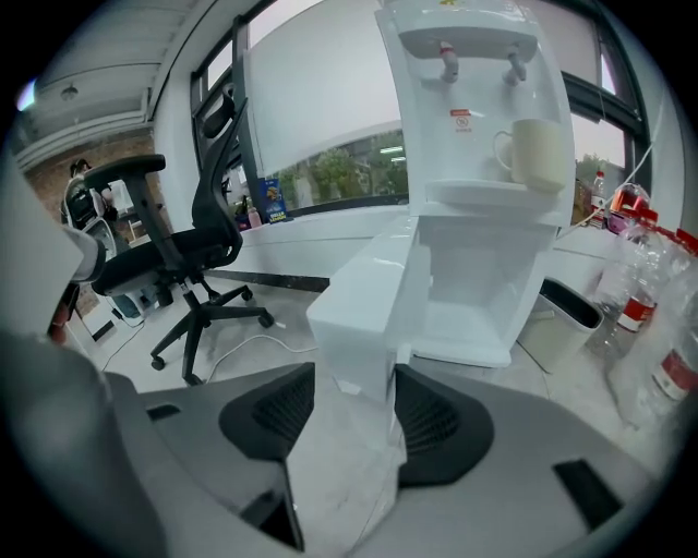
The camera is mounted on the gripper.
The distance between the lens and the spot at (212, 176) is 41.8 cm.
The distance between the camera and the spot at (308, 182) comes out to 97.9 cm.
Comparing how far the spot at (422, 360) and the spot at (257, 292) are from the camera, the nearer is the spot at (422, 360).
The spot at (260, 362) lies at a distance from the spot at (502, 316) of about 77.9 cm.
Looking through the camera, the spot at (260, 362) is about 52.2 cm away.
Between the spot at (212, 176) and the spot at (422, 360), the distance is 91.7 cm.
